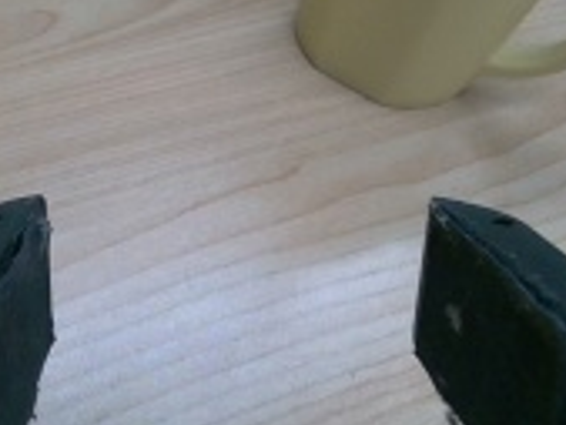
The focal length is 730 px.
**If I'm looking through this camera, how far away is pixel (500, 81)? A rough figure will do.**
I'd say 31 cm.

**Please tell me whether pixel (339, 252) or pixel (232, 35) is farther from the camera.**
Pixel (232, 35) is further.

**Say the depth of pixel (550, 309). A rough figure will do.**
Its depth is about 8 cm.

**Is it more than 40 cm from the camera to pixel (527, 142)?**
No

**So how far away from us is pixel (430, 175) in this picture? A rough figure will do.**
About 26 cm from the camera.

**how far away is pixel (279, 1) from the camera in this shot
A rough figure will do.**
I'd say 30 cm.

